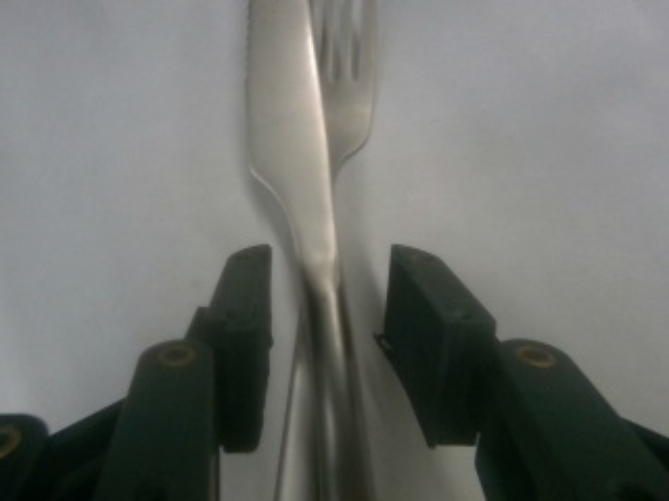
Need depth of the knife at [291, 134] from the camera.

4.7 in.

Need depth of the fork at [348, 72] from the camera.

5.5 in.

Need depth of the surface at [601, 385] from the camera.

4.7 in.

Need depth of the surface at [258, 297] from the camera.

3.0 in.

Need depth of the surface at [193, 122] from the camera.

5.5 in.

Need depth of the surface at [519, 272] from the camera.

4.9 in.

